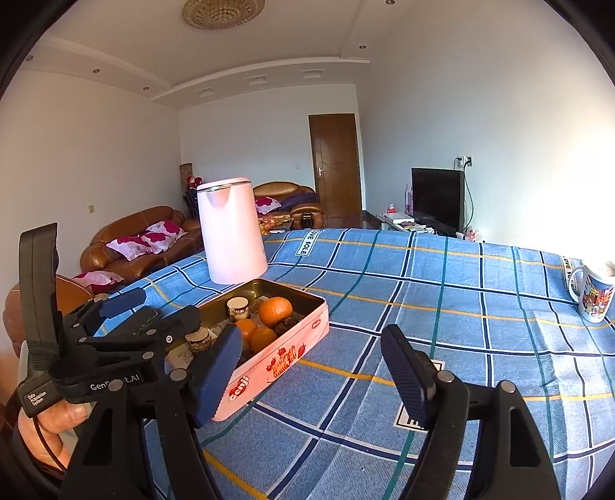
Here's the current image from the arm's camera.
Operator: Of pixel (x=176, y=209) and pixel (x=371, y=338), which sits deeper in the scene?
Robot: Pixel (x=176, y=209) is the more distant one.
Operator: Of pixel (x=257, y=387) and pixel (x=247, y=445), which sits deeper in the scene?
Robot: Pixel (x=257, y=387) is the more distant one.
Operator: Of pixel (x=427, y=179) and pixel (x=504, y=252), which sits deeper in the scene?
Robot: Pixel (x=427, y=179) is the more distant one.
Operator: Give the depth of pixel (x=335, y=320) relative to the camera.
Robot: It's 0.333 m away.
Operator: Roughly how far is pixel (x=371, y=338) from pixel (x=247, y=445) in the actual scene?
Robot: Somewhere around 0.197 m.
